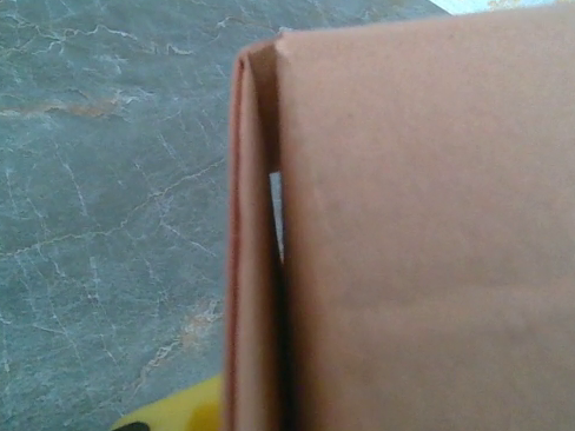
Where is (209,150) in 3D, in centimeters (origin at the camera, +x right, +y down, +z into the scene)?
(-3.8, -3.2, 22.4)

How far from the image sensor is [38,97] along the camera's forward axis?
0.18 metres

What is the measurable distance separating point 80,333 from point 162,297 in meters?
0.03

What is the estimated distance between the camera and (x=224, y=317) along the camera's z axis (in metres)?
0.19

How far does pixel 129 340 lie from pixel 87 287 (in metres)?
0.02

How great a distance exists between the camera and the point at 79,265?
0.545 feet

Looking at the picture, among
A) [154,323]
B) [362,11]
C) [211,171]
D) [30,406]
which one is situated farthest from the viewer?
[362,11]

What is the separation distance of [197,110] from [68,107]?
0.201 ft

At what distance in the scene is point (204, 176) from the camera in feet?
0.71

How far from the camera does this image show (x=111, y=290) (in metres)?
0.17

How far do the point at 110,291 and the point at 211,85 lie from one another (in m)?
0.12

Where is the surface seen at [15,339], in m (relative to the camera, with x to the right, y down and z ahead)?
(-0.084, 0.038, 0.146)

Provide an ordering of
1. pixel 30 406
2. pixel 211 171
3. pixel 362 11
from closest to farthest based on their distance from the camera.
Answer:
pixel 30 406 → pixel 211 171 → pixel 362 11

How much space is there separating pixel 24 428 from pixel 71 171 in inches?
3.46

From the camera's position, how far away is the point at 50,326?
0.502ft

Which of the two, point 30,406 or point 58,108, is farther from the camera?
point 58,108

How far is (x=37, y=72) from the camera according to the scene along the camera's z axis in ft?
0.60

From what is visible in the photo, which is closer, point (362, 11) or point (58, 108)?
point (58, 108)

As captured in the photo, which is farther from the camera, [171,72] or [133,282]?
[171,72]

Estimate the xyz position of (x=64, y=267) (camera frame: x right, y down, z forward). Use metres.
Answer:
(-0.077, 0.018, 0.163)

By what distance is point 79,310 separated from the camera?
16.0cm

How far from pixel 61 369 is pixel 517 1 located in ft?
2.02

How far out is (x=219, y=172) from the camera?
22.2 centimetres
